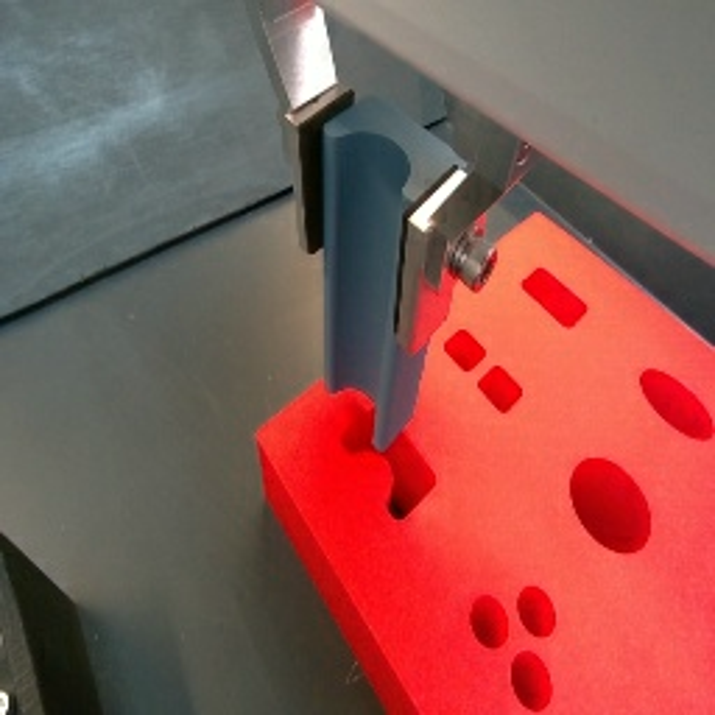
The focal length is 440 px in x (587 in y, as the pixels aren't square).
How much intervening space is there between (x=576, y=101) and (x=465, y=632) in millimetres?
153

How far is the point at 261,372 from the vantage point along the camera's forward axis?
11.23 inches

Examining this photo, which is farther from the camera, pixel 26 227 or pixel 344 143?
pixel 26 227

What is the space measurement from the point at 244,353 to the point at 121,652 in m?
0.14

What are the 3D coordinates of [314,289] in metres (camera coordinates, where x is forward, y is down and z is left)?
(0.324, -0.038, 0.026)

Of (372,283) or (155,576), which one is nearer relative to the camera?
(372,283)

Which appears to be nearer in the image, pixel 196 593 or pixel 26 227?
pixel 196 593

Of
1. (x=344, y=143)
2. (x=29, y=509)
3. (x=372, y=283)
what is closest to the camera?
(x=344, y=143)

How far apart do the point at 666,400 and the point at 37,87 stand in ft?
1.40

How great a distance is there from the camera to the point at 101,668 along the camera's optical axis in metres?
0.20

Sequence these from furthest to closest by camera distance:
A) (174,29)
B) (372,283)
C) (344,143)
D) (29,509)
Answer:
(174,29) → (29,509) → (372,283) → (344,143)

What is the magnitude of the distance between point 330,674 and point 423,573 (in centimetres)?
6.4

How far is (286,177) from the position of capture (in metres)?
0.38

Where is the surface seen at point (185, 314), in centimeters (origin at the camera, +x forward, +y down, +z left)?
(30.6, -2.3, 11.5)

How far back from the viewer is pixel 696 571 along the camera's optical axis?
184 millimetres

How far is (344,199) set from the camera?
14.0 centimetres

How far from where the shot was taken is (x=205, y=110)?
1.135ft

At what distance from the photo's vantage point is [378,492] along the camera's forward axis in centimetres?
19.4

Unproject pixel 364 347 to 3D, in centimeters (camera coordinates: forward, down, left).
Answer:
(17.6, -0.3, -0.6)

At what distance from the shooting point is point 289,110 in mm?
128

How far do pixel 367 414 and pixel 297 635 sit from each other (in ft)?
0.28

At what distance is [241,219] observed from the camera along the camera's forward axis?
0.36 m

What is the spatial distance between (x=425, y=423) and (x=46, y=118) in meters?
0.30
